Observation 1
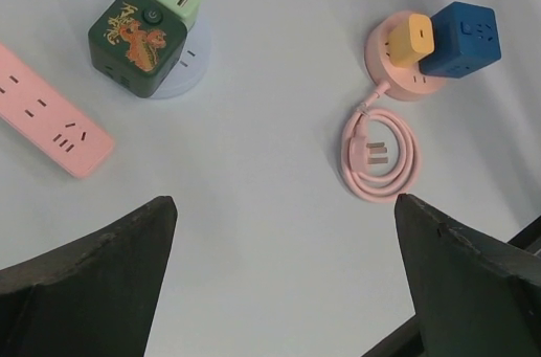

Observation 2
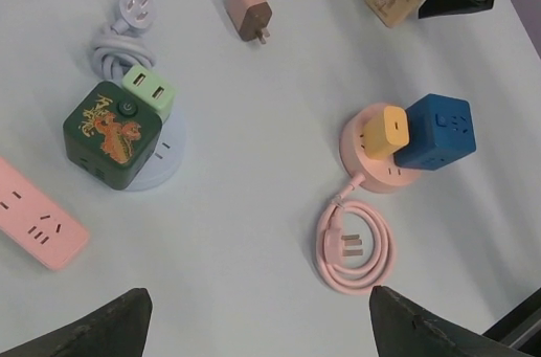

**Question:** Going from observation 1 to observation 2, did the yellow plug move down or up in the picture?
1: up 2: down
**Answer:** 2

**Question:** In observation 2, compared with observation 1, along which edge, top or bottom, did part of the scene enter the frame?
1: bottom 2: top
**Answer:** 2

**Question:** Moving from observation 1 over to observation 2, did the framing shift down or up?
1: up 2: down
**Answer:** 1

